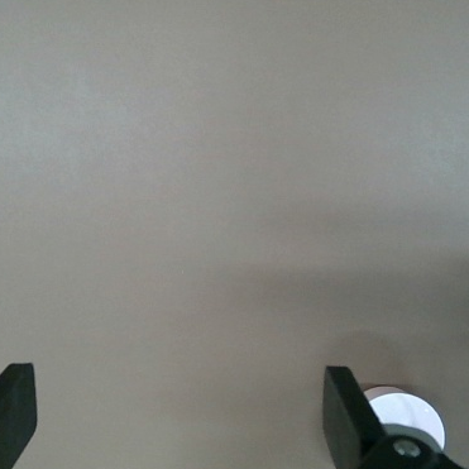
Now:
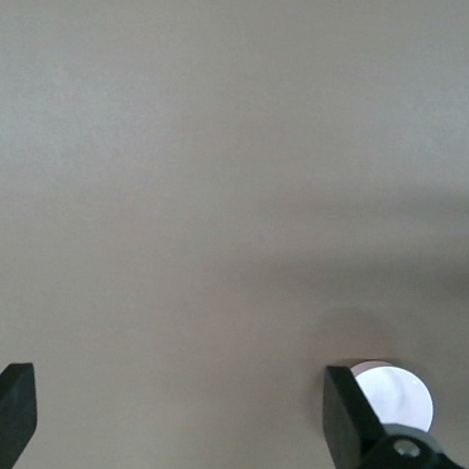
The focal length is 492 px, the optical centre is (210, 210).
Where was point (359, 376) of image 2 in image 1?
[372, 400]
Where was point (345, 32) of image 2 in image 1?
[367, 56]
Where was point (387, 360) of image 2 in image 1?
[399, 387]
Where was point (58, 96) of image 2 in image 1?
[78, 109]
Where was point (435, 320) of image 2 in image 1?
[447, 347]
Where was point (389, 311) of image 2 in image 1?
[402, 336]
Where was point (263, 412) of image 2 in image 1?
[271, 434]
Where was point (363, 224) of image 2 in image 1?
[378, 248]
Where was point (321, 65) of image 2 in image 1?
[342, 87]
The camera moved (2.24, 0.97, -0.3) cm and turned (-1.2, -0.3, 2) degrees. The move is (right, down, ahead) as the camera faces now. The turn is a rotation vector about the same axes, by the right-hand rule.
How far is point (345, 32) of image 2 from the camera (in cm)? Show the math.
In image 1: (367, 56)
Lens distortion: small
Corrected for the turn = (367, 56) rotated by (1.2, 0.3, -2) degrees = (365, 39)
Shift in x = 365 - 345 = 20 px
Pixels from centre = 365 - 210 = 155 px
Depth = (focal length × move right - pixels from centre × move ahead) / shift = (492 × 2.24 - 155 × (-0.3)) / 20 = (1102.08 - (-46.5)) / 20 = 1148.58 / 20 = 57.4 cm
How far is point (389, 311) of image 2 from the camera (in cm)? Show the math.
In image 1: (402, 336)
Lens distortion: small
Corrected for the turn = (402, 336) rotated by (1.2, 0.3, -2) degrees = (408, 319)
Shift in x = 408 - 389 = 19 px
Pixels from centre = 408 - 210 = 198 px
Depth = (focal length × move right - pixels from centre × move ahead) / shift = (492 × 2.24 - 198 × (-0.3)) / 19 = (1102.08 - (-59.4)) / 19 = 1161.48 / 19 = 61.1 cm
